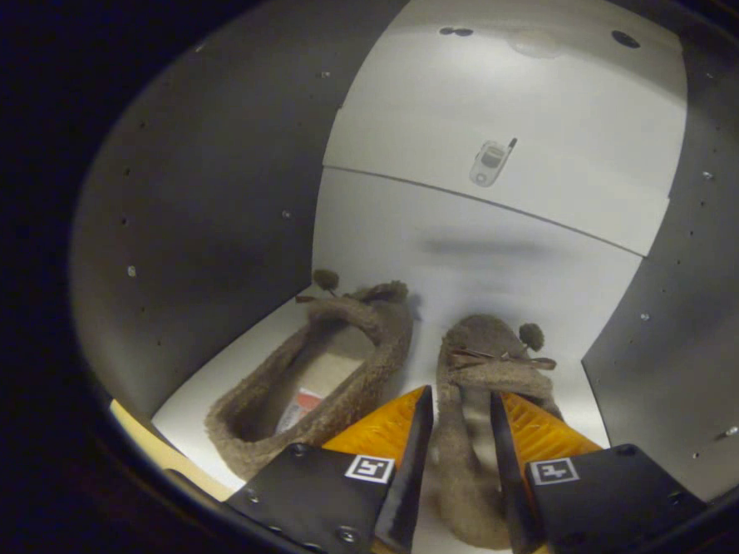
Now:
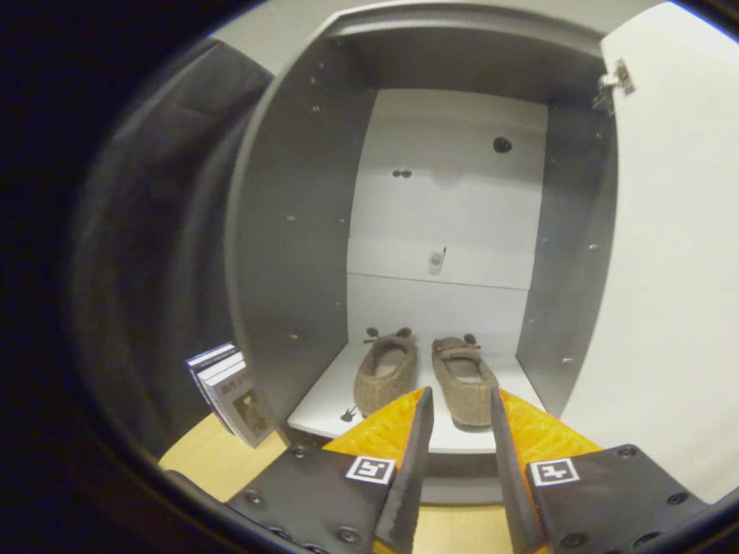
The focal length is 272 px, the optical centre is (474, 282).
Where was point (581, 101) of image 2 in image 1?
out of view
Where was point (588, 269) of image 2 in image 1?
out of view
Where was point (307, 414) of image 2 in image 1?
[176, 419]
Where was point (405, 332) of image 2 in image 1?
[391, 291]
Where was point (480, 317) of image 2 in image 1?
[545, 284]
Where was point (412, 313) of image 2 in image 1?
[424, 253]
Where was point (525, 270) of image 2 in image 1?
[646, 218]
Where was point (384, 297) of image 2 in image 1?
[377, 216]
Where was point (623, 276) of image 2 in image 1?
out of view
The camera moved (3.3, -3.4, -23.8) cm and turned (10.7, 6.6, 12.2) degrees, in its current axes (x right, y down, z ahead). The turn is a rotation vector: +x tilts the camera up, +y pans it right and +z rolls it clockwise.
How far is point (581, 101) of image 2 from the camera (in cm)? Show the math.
Match in image 1: out of view, so can't triangulate
Depth ≈ 28.4 cm
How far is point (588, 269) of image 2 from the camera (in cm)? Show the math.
Match in image 1: out of view, so can't triangulate
Depth ≈ 28.2 cm
